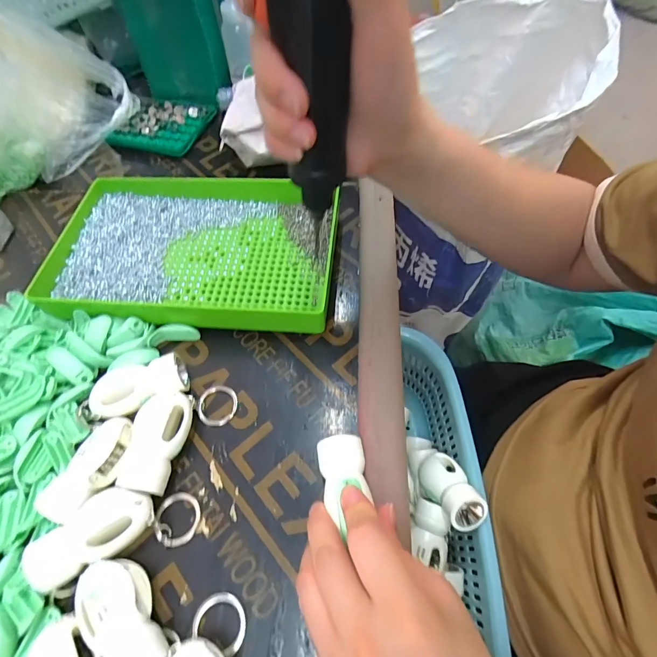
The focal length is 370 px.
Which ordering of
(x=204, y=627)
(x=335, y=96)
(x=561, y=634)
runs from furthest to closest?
(x=561, y=634) > (x=204, y=627) > (x=335, y=96)

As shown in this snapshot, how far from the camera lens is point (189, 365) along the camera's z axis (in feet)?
0.991

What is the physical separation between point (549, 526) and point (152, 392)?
30.3 centimetres

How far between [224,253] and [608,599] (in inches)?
15.12

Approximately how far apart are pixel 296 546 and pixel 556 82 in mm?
744

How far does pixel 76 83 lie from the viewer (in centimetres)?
44.8

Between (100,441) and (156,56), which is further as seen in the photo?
(156,56)

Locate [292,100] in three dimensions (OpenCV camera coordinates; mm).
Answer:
(-17, -110, 181)

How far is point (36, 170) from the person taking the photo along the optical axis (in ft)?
1.378

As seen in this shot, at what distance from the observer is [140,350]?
30.3cm

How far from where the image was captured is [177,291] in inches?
12.90

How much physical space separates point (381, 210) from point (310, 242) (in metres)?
0.073

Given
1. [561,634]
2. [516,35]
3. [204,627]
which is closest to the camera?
[204,627]

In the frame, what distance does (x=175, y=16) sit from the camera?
16.22 inches

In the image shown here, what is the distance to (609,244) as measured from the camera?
0.889ft

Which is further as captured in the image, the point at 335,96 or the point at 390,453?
the point at 390,453

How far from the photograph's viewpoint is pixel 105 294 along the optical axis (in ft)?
1.028

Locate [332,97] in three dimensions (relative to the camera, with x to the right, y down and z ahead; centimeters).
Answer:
(0.2, -11.8, 19.1)

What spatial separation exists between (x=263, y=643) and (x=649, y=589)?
0.764 ft

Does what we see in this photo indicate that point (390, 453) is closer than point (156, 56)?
Yes

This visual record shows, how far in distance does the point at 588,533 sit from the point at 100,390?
0.360 meters

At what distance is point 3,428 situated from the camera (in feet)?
0.872

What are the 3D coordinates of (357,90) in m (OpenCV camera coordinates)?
(0.014, -0.117, 0.184)
